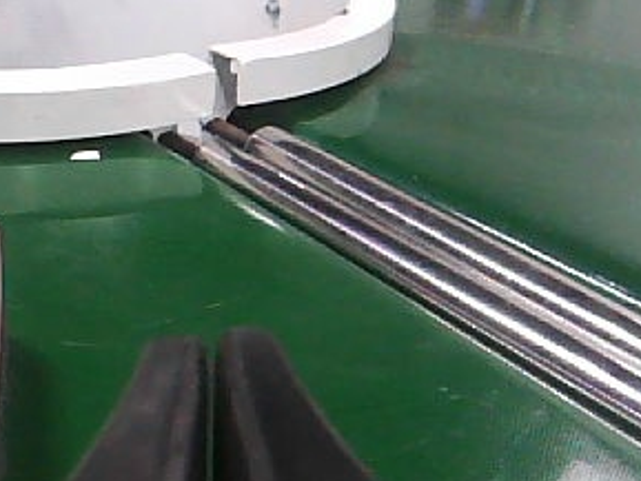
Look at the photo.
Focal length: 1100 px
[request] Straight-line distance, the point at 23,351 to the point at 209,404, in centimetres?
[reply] About 36.6 cm.
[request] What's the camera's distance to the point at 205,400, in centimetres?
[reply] About 10.3 cm.
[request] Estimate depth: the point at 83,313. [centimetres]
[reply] About 48.2 cm.
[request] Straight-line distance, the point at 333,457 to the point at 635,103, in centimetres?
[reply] About 80.8 cm.
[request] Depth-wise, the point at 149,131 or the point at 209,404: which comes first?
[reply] The point at 209,404.
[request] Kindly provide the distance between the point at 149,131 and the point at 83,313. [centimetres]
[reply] About 22.0 cm.
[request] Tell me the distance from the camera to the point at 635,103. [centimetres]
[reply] About 85.5 cm.
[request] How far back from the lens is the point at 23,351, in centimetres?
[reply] About 45.0 cm.
